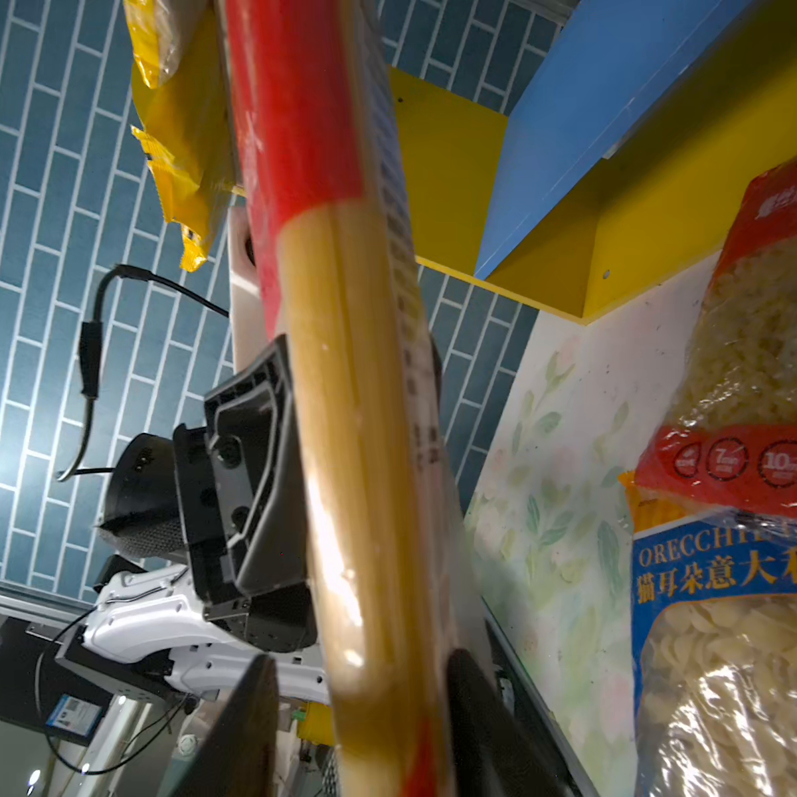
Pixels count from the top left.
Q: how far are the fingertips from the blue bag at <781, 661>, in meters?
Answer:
0.228 metres.
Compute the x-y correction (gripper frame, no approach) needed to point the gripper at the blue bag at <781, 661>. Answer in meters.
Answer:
0.194 metres to the right, then 0.096 metres down.
